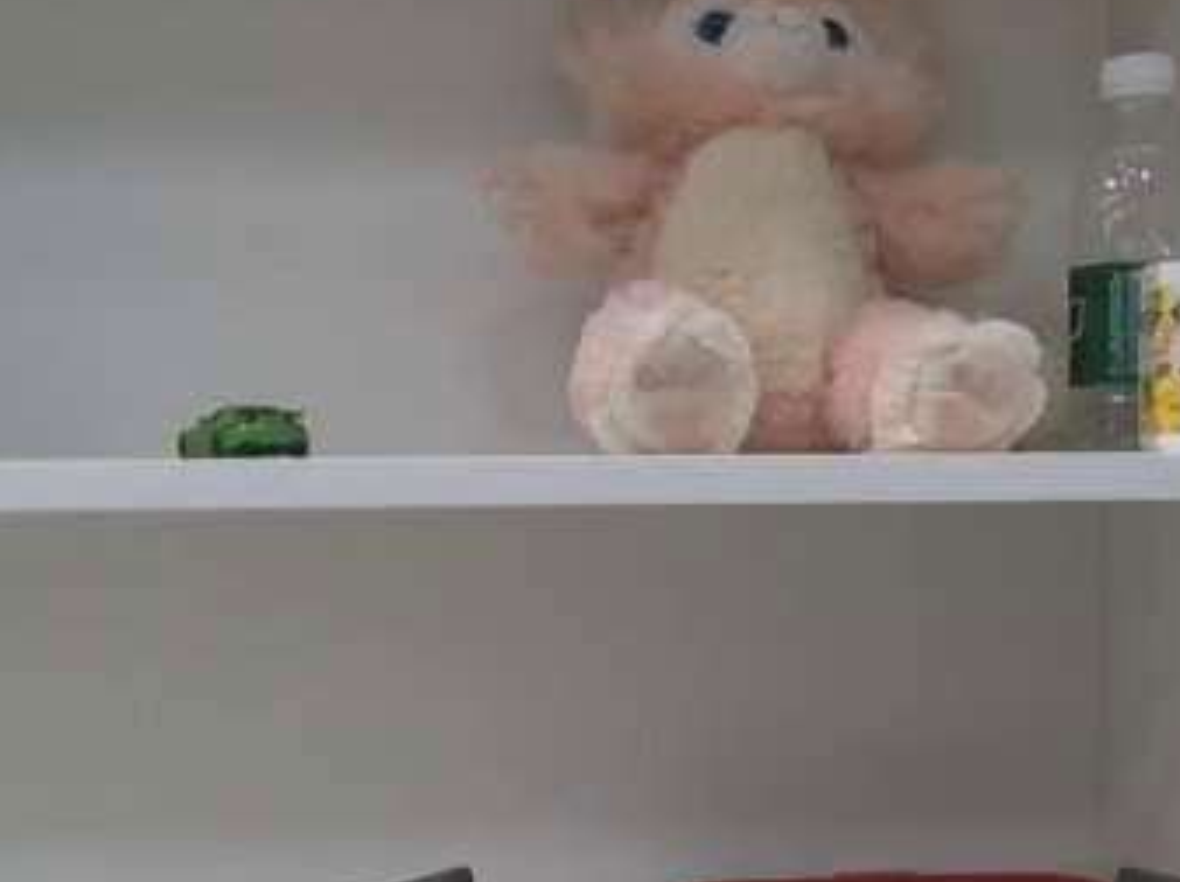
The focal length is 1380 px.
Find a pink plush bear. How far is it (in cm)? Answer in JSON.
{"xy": [758, 208], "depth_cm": 62.4}
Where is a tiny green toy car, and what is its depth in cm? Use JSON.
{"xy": [250, 428], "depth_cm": 58.6}
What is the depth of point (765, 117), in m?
0.634
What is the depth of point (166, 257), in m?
0.725
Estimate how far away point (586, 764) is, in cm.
76.1
